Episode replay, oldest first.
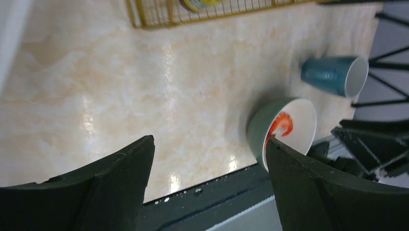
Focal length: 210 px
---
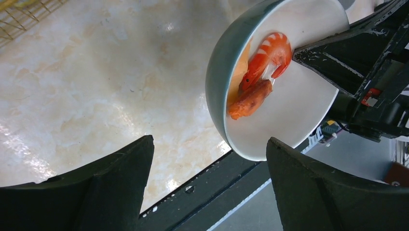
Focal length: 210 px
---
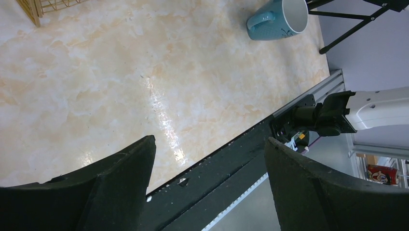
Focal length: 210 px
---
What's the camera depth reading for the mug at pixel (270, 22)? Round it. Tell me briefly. Around 0.39 m.
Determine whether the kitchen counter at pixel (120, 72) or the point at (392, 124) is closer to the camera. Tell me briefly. I'd say the kitchen counter at pixel (120, 72).
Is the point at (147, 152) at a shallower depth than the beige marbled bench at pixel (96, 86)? Yes.
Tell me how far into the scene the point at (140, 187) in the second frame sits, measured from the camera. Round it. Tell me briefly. Close to 0.12 m.
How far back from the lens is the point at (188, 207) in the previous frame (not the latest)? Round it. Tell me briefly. Close to 0.37 m.
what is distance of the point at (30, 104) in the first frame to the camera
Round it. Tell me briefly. I'd estimate 0.23 m.
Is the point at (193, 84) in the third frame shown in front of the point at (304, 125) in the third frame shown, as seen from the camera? Yes.
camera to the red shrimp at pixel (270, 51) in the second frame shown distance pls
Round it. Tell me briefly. Its depth is about 0.22 m.
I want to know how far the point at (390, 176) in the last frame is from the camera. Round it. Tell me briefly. 0.77 m from the camera.
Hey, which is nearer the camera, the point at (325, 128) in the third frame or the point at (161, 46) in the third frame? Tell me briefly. It's the point at (161, 46) in the third frame.
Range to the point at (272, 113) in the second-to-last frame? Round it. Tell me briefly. I'd say 0.25 m.
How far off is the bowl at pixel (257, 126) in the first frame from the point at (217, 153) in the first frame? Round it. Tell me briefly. My estimate is 0.09 m.
